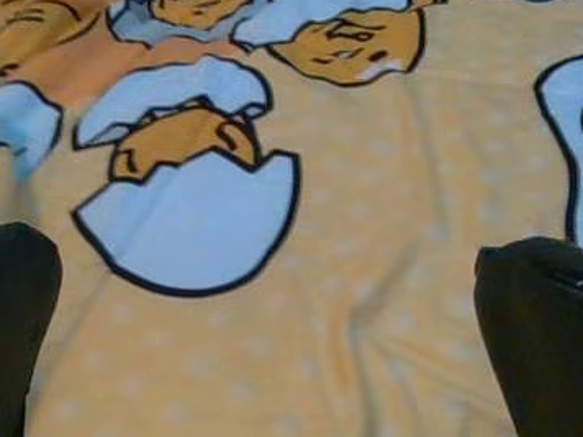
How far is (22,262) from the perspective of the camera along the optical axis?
0.284 ft

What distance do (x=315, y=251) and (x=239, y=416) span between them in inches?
3.98

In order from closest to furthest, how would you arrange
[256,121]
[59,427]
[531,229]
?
1. [59,427]
2. [531,229]
3. [256,121]

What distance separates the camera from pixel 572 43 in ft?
1.571

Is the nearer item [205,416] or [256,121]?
[205,416]

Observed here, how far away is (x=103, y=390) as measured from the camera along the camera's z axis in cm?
29.8

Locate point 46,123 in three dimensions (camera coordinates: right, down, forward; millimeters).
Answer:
(-179, -70, 477)

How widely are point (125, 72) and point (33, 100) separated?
0.076 metres

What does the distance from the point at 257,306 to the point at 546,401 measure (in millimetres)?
248

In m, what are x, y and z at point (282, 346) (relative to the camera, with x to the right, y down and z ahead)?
(-0.004, 0.059, 0.311)

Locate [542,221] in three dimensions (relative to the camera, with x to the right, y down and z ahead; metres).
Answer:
(0.125, 0.002, 0.351)

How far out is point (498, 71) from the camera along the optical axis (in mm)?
462

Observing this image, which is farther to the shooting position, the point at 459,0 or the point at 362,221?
the point at 459,0

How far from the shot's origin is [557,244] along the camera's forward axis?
9.2 cm

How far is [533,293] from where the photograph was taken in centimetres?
9.1

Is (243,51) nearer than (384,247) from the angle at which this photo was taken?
No

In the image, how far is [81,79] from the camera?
53.0 cm

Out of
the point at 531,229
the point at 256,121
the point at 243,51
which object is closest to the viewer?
the point at 531,229

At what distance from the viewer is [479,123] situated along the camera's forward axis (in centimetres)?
41.8

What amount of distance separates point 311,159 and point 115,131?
142 millimetres

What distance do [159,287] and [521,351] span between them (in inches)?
10.56

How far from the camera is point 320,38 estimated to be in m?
0.535

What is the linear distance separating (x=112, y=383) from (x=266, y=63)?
0.957 feet
